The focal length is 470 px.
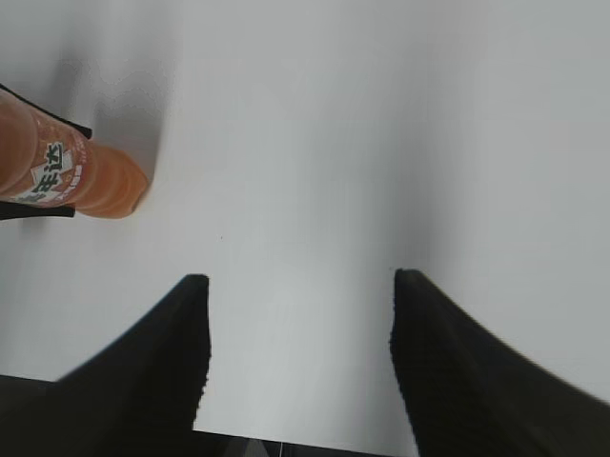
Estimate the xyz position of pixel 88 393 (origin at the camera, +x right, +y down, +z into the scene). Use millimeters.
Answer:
(-33, 27, 70)

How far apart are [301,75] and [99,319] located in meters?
0.283

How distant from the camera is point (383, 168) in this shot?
1.365ft

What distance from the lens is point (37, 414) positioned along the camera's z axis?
64mm

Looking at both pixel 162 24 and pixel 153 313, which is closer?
pixel 153 313

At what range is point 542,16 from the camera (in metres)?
0.422

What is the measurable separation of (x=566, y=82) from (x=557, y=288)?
0.595ft

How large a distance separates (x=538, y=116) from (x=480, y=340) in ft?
1.266

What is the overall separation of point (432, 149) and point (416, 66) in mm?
77

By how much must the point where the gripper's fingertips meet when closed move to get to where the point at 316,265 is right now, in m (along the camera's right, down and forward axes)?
(0.010, 0.022, 0.290)

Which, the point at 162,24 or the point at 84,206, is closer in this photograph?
the point at 84,206

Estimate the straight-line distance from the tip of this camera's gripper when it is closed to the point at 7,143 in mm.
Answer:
208

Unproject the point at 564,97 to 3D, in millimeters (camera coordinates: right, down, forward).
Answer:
(226, -100, 415)

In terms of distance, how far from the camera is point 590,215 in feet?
1.326

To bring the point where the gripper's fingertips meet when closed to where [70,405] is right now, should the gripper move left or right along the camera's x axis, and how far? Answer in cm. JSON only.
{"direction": "left", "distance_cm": 3.2}

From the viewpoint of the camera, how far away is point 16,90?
0.437m

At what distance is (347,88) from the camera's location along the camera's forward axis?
1.392 feet

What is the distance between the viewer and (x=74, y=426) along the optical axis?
61 millimetres

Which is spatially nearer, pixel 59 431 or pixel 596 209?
pixel 59 431

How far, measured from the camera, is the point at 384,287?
0.407 meters

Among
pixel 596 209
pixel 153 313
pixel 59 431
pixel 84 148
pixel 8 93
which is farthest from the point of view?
pixel 596 209

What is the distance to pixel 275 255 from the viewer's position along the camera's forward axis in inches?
16.28

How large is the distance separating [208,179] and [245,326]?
13.5cm

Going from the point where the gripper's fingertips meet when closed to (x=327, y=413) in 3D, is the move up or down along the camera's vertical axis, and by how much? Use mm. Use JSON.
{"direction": "down", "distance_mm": 147}

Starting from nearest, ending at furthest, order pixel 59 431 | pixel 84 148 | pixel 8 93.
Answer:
pixel 59 431, pixel 8 93, pixel 84 148

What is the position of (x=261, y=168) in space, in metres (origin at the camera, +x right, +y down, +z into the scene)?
(-0.041, -0.038, 0.421)

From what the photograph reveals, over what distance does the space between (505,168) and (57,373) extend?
0.431 metres
